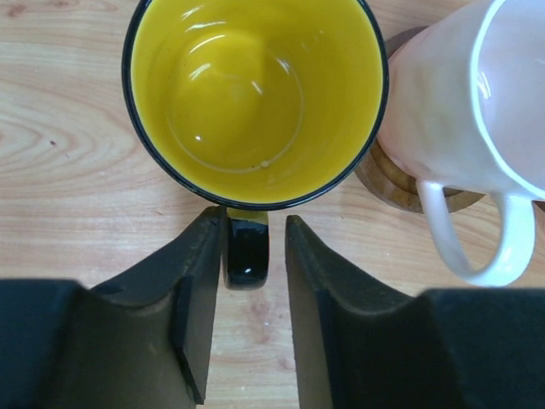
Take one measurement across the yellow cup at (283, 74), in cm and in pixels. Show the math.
Physical size ~ 8.6 cm
Edges: (123, 74), (386, 74)
Size in pixels = 386 - 123 = 263 px
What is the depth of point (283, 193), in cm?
13.7
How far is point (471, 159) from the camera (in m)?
0.149
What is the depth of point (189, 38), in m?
0.164
